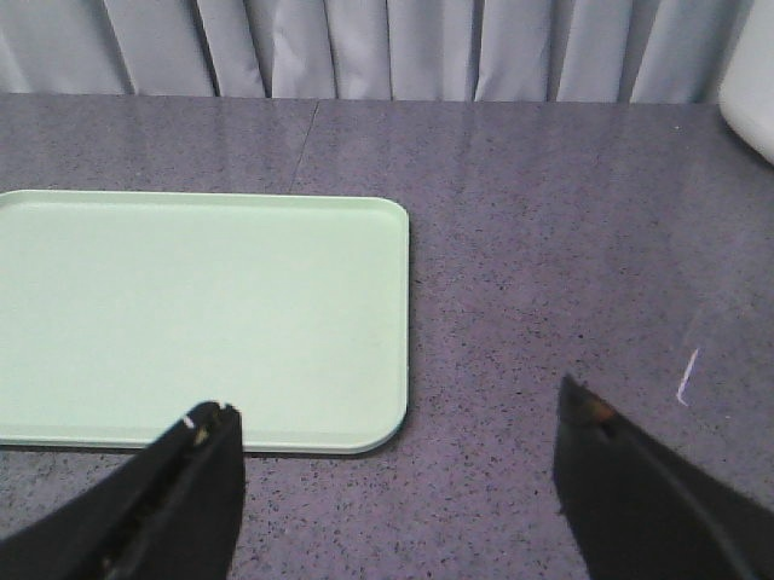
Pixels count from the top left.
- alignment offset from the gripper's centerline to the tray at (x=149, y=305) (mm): 173 left and 100 down
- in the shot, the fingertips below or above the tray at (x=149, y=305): below
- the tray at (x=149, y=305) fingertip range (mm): 358
